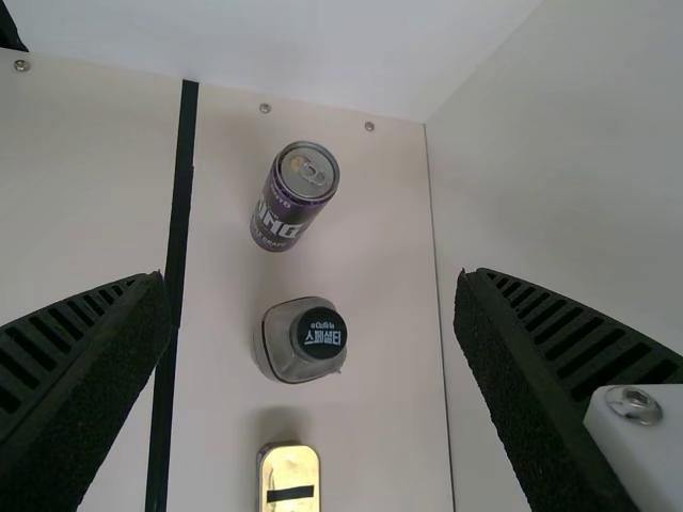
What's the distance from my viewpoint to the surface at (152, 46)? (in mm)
445 mm

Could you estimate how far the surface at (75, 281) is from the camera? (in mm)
402 mm

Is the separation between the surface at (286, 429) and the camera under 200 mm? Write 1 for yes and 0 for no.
0

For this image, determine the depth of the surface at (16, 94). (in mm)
429 mm

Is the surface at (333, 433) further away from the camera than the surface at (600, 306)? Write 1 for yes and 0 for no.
1

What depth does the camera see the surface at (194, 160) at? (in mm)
472 mm

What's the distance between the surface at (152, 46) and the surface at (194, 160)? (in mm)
126 mm

